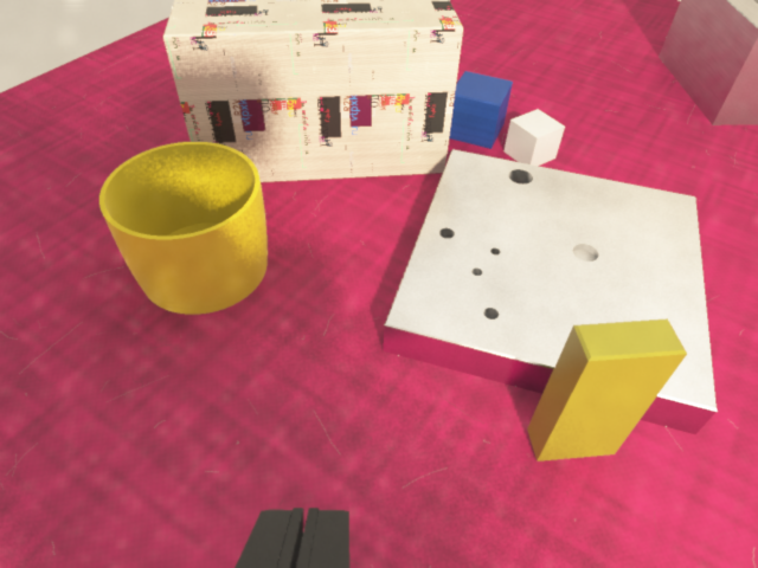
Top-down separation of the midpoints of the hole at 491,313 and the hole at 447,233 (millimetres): 48
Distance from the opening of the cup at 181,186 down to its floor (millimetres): 43
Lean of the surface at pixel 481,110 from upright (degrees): 0
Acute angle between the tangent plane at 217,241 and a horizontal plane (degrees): 90
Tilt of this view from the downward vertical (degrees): 42
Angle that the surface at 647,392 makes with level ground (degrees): 90
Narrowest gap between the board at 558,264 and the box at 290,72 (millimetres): 3
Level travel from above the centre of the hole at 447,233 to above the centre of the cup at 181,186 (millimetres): 109
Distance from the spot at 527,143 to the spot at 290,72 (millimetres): 131
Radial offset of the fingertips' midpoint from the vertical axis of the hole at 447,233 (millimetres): 158
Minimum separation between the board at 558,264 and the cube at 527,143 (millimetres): 20
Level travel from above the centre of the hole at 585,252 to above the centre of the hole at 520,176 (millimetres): 56
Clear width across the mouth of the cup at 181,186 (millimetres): 58
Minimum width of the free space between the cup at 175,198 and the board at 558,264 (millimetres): 61
